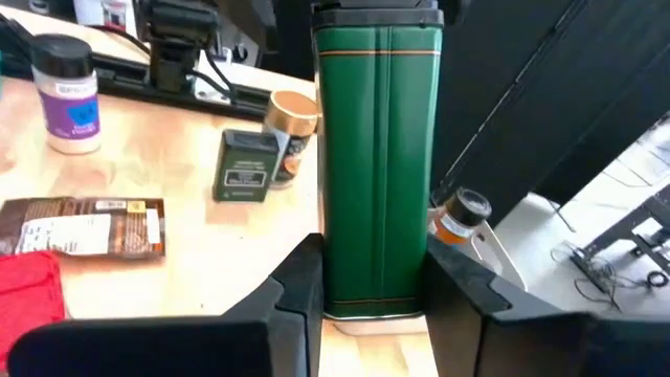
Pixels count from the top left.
- Which has the lower depth value, pixel (158, 137) or the tall green rectangular tin @ (377, 157)? Tell me briefly.
- The tall green rectangular tin @ (377, 157), I think.
- Estimate the true distance between the tall green rectangular tin @ (377, 157) and pixel (490, 44). Tell me briefly.
- Close to 128.9 centimetres.
- Pixel (597, 64) closer than 200 centimetres to the lens? Yes or no?
- Yes
- Going by depth from the camera, is pixel (575, 261) the nearer one relative to pixel (137, 238)? Yes or no?
- No
